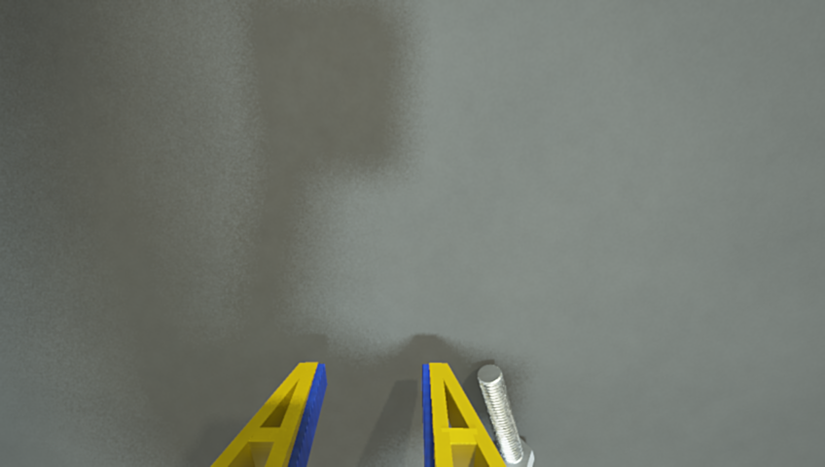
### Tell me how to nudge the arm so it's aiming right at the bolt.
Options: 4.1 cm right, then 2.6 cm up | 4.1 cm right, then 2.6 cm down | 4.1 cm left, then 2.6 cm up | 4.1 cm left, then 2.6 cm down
4.1 cm right, then 2.6 cm down

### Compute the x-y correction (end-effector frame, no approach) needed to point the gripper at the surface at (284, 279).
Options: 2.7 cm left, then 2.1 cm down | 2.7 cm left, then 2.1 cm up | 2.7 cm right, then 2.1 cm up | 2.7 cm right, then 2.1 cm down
2.7 cm left, then 2.1 cm up

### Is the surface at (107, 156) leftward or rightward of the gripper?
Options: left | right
left

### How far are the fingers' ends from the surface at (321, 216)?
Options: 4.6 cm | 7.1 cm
4.6 cm

